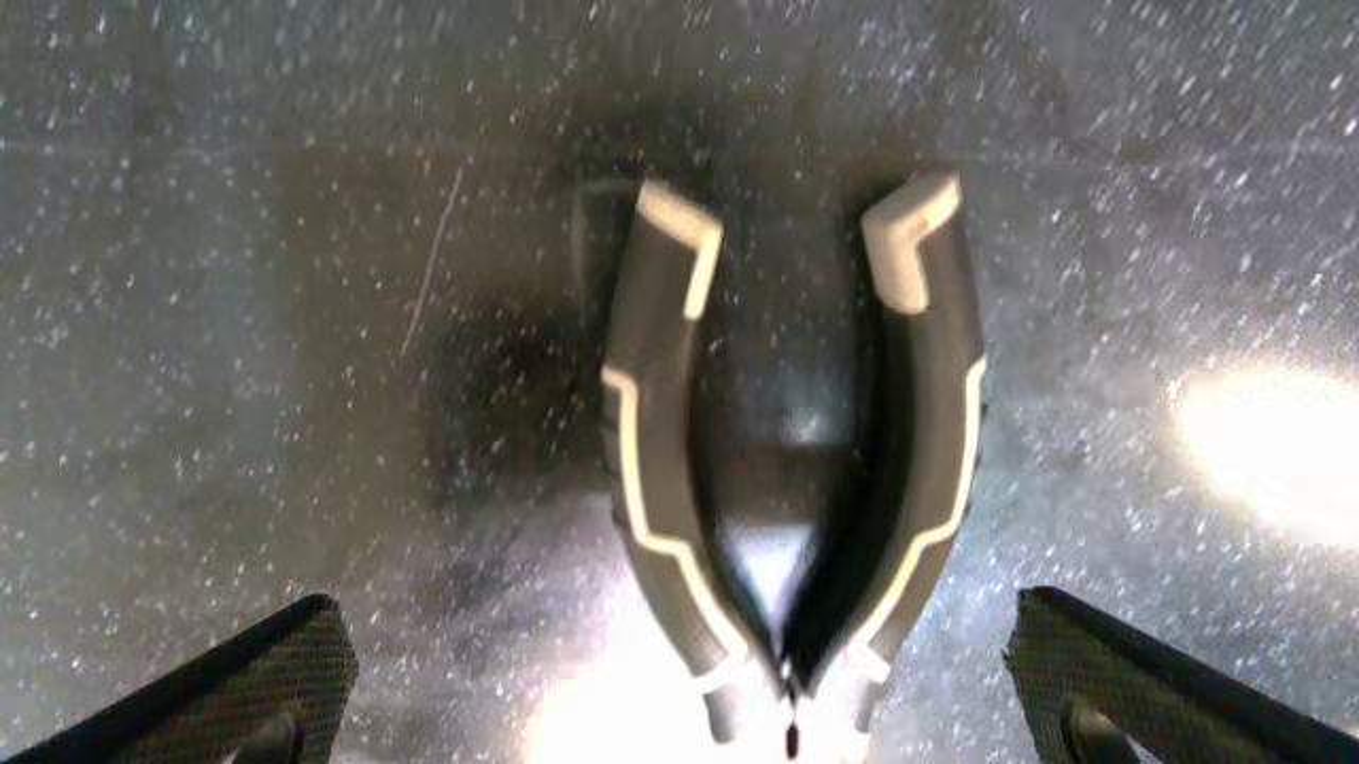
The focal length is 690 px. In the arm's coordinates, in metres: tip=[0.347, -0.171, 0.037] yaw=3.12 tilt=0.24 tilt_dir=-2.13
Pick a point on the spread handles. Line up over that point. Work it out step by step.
Spread handles: at (665, 459)
Going straight down, the gripper lands at: (663, 600)
Gap right in the picture ≈ 0.001 m
Gap up in the picture ≈ 0.023 m
Picture right, in the arm's axes = (cos(yaw), sin(yaw)) = (cos(3.12), sin(3.12)) = (-1.000, 0.022)
Picture up, in the arm's axes = (-sin(yaw), cos(yaw)) = (-0.022, -1.000)
Move = gap right × picture right + gap up × picture up = 0.001 × (-1.000, 0.022) + 0.023 × (-0.022, -1.000) = (-0.002, -0.023) m
New position = tip + move = (0.347, -0.171) + (-0.002, -0.023) = (0.345, -0.194) m
Length of the move = √((-0.002)² + (-0.023)²) = 0.023 m
Lined up before the move (within 0.02 m)? 0.023 ≥ 0.02, so no
